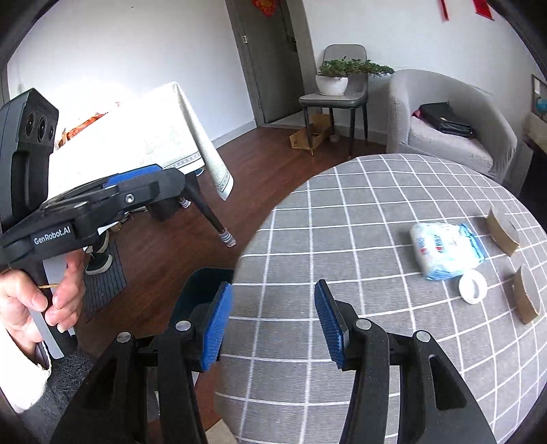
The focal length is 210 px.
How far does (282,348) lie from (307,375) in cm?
2.7

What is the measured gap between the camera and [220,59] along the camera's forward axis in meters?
1.537

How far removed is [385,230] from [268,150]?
5.312ft

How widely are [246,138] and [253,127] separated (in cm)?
32.8

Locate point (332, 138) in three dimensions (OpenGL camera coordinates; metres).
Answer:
(0.491, 0.758, -1.571)

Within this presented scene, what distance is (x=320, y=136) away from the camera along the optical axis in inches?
59.89

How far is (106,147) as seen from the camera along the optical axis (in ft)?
1.262

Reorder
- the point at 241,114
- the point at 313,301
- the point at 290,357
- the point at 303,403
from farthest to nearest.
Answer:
the point at 241,114 > the point at 313,301 > the point at 290,357 > the point at 303,403

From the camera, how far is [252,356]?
13.2 centimetres

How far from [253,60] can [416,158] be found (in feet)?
7.651

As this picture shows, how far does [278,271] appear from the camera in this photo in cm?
18.3

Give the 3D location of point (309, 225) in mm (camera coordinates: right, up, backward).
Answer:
(38, 5, -216)

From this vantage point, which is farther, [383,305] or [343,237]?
[343,237]

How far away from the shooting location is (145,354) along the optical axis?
0.060 metres

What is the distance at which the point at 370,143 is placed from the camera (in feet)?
4.777

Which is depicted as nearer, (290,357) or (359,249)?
(290,357)

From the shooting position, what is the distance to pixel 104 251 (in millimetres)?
1134

